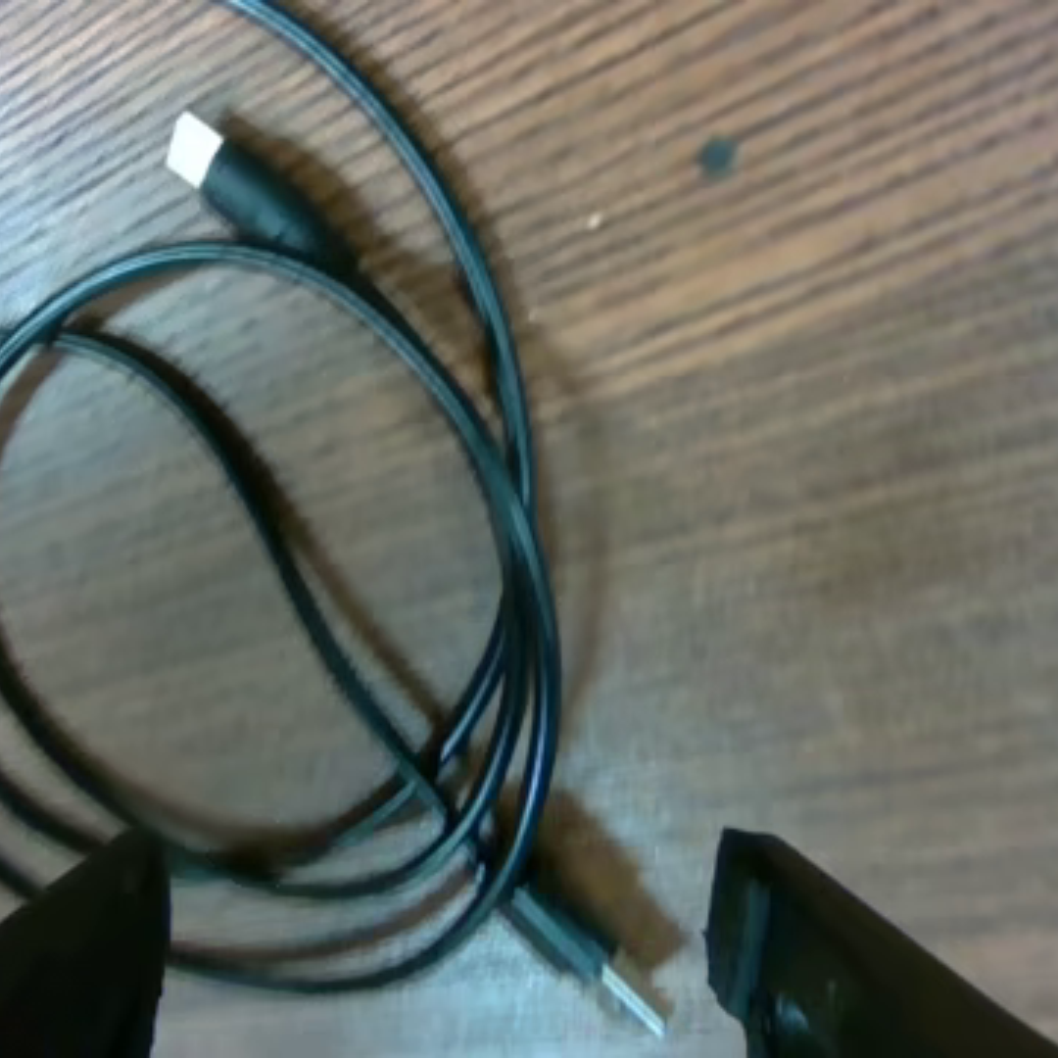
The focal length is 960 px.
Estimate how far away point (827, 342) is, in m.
0.11
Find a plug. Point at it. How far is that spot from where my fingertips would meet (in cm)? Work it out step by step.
Where the fingertips would meet: at (455, 877), depth ≈ 9.5 cm
Plug: at (263, 204), depth ≈ 12.2 cm
Forward = object depth - fingertip depth = 12.2 - 9.5 = 2.7 cm
Right of the fingertips ≈ -2.5 cm
Down from the fingertips ≈ -7.6 cm
Straight-line distance = √(forward² + right² + down²) = √(2.7² + (-2.5)² + (-7.6)²) = 8.4 cm
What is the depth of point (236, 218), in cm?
12.4
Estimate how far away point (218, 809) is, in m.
0.16
